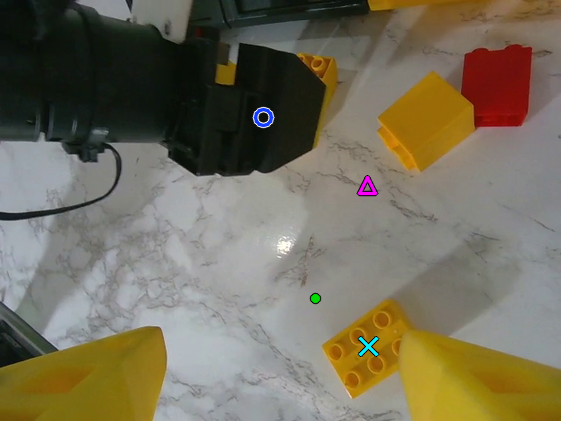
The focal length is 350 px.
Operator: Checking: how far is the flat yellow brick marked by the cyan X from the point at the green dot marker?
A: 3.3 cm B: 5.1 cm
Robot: B
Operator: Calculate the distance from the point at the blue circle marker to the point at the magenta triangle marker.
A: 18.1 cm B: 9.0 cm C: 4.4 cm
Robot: B
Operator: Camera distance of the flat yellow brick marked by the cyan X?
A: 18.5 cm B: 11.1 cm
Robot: A
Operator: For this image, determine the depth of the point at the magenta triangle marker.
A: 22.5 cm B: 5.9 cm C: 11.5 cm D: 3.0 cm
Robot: A
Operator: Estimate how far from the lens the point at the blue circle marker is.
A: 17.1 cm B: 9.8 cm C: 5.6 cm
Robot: A
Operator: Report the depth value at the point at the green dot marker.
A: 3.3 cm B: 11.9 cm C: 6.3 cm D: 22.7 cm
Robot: D
